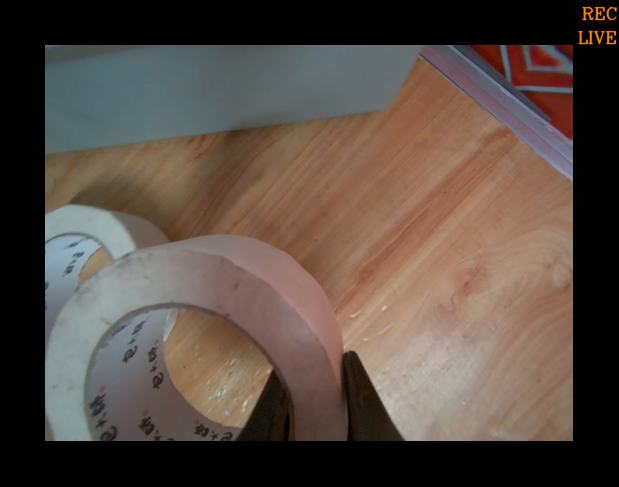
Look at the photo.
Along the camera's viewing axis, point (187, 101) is 13.3 cm out.
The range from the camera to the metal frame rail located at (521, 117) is 20.6 cm.
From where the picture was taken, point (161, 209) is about 19.2 cm away.
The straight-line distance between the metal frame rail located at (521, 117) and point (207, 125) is 28.8 cm.
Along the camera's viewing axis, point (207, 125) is 16.3 cm out.
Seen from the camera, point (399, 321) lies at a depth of 16.1 cm.
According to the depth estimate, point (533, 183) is 15.8 cm from the camera.
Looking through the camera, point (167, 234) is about 19.0 cm away.
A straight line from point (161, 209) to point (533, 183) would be 29.5 cm long.
